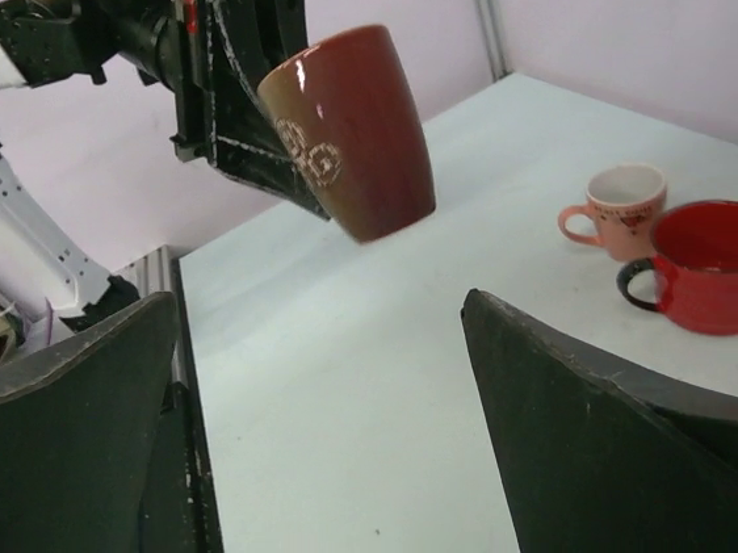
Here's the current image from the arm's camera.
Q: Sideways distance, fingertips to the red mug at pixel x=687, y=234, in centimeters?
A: From here, 32.7 cm right.
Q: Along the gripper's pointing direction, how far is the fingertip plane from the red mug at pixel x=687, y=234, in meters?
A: That'd be 0.210 m.
